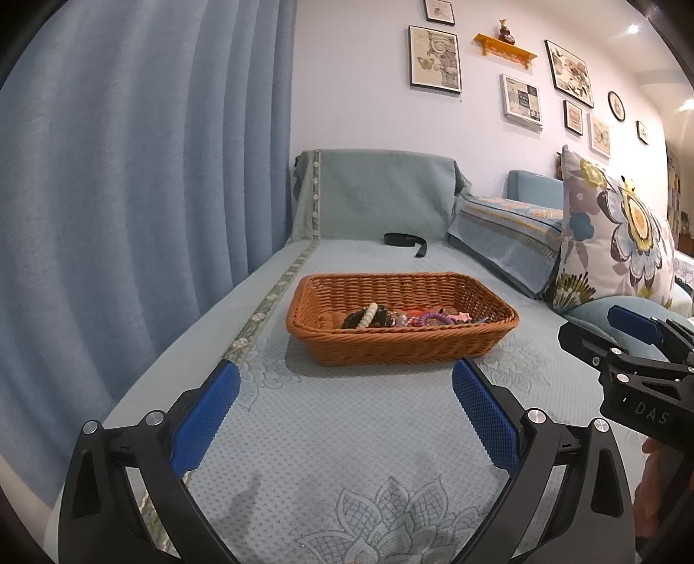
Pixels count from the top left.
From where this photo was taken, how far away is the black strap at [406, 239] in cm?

111.3

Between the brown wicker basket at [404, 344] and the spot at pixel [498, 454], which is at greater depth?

brown wicker basket at [404, 344]

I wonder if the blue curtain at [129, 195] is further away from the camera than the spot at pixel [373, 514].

Yes.

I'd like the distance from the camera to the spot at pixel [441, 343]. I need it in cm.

29.0

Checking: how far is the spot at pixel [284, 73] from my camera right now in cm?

94.7

